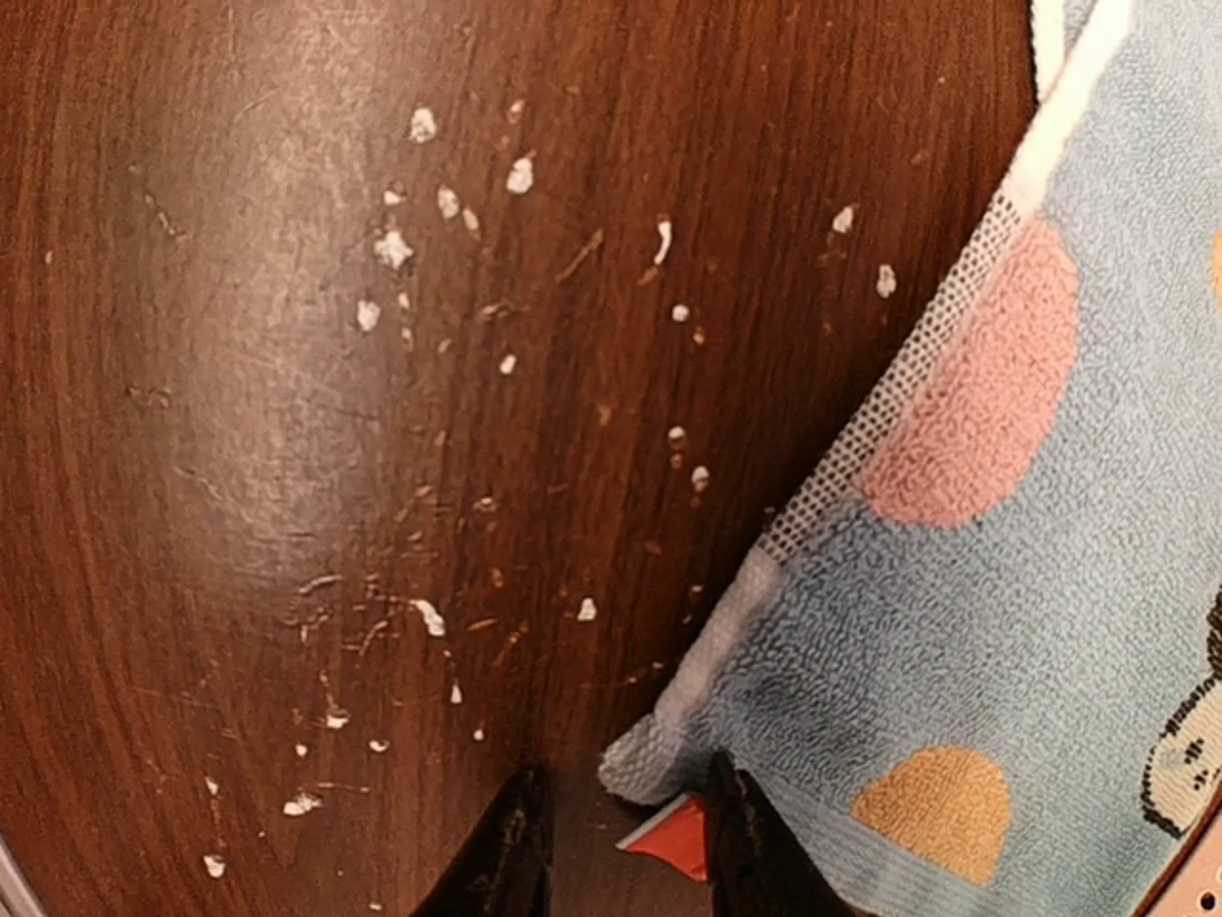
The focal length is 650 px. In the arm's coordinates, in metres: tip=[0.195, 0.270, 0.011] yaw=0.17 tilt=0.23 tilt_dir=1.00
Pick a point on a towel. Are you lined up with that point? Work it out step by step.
Towel: pixel (957, 663)
Going straight down, the gripper lands at: (628, 794)
Offset right in the image: about 0.058 m
Offset up in the image: about 0.015 m
Image right, in the arm's axes = (cos(yaw), sin(yaw)) = (cos(0.17), sin(0.17)) = (0.986, 0.169)
Image up, in the arm's axes = (-sin(yaw), cos(yaw)) = (-0.169, 0.986)
Move = offset right * image right + offset up * image up = 0.058 * (0.986, 0.169) + 0.015 * (-0.169, 0.986) = (0.055, 0.025) m
Goal = tip + move = (0.195, 0.270) + (0.055, 0.025) = (0.250, 0.295) m
Distance to move = sqrt(0.055^2 + 0.025^2) = 0.060 m
Lined up (within 0.02 m)? 0.060 >= 0.02, so no
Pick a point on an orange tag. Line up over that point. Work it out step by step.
Orange tag: pixel (673, 835)
Going straight down, the gripper lands at: (628, 794)
Offset right in the image: about 0.007 m
Offset up in the image: about -0.009 m
Image right, in the arm's axes = (cos(yaw), sin(yaw)) = (cos(0.17), sin(0.17)) = (0.986, 0.169)
Image up, in the arm's axes = (-sin(yaw), cos(yaw)) = (-0.169, 0.986)
Move = offset right * image right + offset up * image up = 0.007 * (0.986, 0.169) + (-0.009) * (-0.169, 0.986) = (0.008, -0.008) m
Goal = tip + move = (0.195, 0.270) + (0.008, -0.008) = (0.203, 0.262) m
Distance to move = sqrt(0.008^2 + (-0.008)^2) = 0.011 m
Already lined up (within 0.02 m)? 0.011 < 0.02, so yes
